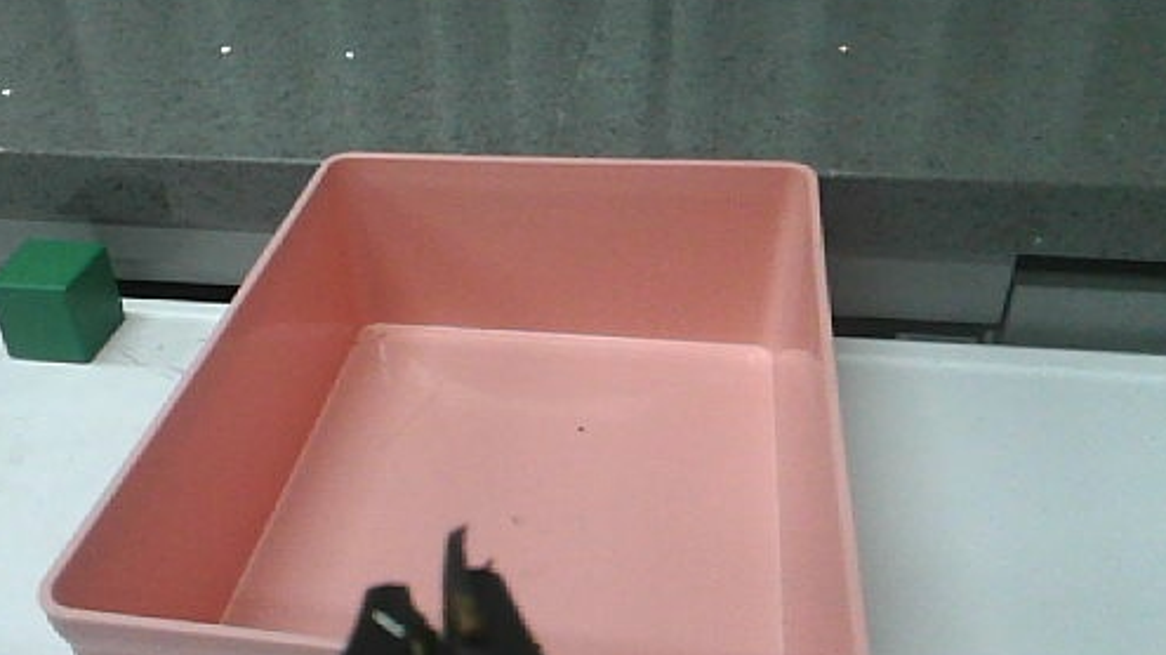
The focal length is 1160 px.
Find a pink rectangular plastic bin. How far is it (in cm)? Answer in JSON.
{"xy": [568, 356], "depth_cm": 59.9}
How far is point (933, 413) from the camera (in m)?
0.545
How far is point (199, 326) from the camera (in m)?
0.659
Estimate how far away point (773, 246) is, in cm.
55.8
